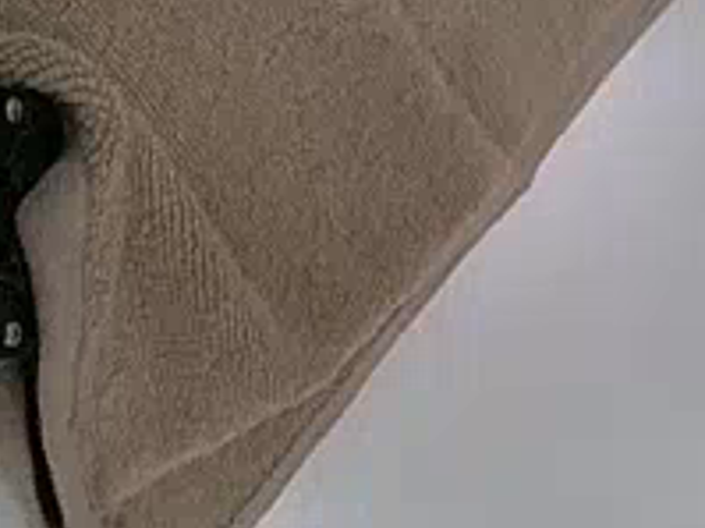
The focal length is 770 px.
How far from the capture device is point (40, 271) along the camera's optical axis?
0.597ft

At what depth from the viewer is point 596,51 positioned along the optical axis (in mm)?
316

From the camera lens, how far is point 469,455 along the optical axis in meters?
0.293

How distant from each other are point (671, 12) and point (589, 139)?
0.283 ft

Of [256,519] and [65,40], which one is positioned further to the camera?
[256,519]

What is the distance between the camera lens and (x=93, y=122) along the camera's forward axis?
7.49 inches

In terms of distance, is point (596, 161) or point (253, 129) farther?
point (596, 161)

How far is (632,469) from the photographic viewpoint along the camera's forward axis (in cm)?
35.1

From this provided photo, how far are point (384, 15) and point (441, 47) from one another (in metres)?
0.026

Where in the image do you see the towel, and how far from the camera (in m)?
[384,26], 0.250 m

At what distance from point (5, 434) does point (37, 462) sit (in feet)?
0.037

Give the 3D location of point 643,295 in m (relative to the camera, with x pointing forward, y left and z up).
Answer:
(0.350, -0.132, -0.014)

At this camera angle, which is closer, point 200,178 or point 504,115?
point 200,178

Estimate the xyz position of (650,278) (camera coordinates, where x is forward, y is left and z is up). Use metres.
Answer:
(0.352, -0.136, -0.006)

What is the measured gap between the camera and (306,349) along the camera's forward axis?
243 mm

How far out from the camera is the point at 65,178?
0.604 ft

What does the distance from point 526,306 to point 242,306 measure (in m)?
0.127

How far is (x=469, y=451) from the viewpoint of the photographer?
11.51 inches
